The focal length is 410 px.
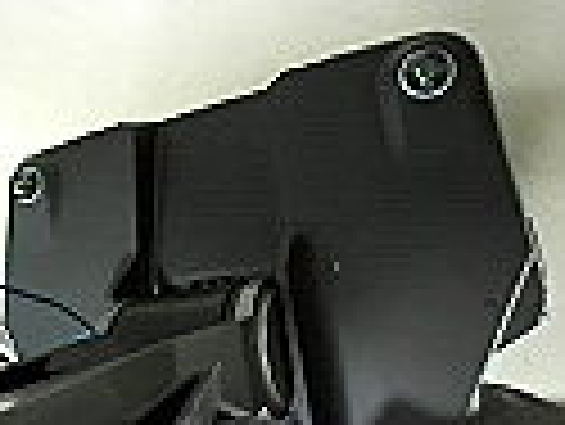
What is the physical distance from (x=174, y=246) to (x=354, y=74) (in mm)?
293

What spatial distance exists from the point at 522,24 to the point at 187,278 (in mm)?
610

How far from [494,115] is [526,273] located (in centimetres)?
15.0

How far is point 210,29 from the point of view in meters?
0.799

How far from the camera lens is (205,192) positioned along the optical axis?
50.8 centimetres

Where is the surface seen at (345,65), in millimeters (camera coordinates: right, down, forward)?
(68, -157, 436)

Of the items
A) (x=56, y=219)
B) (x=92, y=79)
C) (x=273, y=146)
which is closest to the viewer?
(x=273, y=146)

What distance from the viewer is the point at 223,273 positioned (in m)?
0.468

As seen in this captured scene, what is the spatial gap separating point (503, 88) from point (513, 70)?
0.099 ft

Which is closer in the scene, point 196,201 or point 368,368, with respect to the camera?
point 368,368

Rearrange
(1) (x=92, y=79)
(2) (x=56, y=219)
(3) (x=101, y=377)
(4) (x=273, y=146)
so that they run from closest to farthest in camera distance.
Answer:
1. (3) (x=101, y=377)
2. (4) (x=273, y=146)
3. (2) (x=56, y=219)
4. (1) (x=92, y=79)

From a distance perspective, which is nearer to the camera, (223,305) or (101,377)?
(101,377)

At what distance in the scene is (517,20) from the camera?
615 millimetres

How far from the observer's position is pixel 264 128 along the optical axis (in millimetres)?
475

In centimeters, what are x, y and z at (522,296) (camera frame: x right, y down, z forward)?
(22.9, 8.0, 39.0)

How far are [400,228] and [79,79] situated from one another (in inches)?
32.24

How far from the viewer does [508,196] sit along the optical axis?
1.221ft

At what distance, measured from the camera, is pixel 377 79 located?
1.381 ft

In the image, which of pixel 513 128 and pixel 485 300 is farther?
pixel 513 128

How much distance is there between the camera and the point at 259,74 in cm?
76.7

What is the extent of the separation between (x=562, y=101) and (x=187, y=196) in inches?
22.27

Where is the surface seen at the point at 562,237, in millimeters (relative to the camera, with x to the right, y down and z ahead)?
(411, 37, 598)

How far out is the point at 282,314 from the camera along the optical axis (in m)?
0.372
